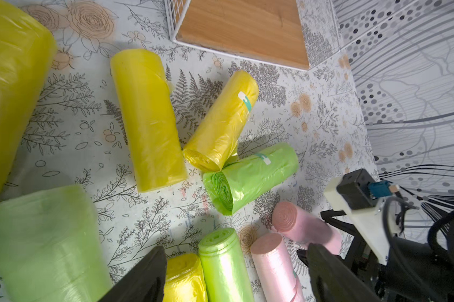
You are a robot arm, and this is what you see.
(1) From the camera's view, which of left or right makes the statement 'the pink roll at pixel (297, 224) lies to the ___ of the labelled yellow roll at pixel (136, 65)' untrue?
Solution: left
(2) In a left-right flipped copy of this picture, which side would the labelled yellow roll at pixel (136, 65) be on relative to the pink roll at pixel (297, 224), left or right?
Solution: right
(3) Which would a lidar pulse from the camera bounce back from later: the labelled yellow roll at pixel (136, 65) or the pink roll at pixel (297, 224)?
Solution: the pink roll
